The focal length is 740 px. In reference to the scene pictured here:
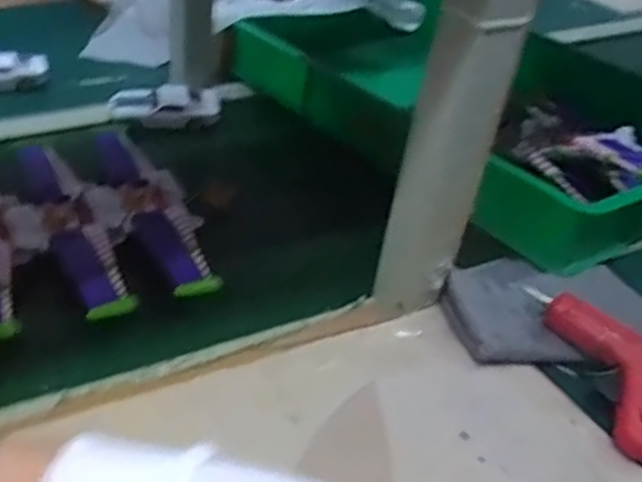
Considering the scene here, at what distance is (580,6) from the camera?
1605mm

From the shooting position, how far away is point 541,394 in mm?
608

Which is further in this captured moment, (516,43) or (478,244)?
(478,244)

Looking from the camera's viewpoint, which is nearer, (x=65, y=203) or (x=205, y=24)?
(x=65, y=203)

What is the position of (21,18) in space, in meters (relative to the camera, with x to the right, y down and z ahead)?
(-0.457, -0.341, 1.084)

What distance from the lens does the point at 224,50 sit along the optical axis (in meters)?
1.003

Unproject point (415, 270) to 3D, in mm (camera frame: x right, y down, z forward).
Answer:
(76, 25, 641)

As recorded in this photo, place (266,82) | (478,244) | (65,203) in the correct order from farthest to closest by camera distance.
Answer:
1. (266,82)
2. (478,244)
3. (65,203)

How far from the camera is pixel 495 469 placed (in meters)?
0.546

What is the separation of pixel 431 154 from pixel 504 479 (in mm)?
238

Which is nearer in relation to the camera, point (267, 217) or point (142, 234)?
point (142, 234)

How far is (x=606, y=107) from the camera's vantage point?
3.440 ft

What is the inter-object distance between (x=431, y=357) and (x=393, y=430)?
0.082 m

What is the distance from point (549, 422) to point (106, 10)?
2.794ft

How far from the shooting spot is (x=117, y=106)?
0.876 m

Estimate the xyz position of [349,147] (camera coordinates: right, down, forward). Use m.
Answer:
(0.031, -0.110, 0.891)

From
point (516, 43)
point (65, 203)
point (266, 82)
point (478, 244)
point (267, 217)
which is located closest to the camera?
point (516, 43)

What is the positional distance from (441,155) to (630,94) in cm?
51.6

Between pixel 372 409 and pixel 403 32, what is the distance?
655mm

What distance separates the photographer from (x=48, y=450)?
18.95 inches

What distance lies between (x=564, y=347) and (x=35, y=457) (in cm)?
42.7

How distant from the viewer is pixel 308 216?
32.55 inches

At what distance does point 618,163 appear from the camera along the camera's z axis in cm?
79.6
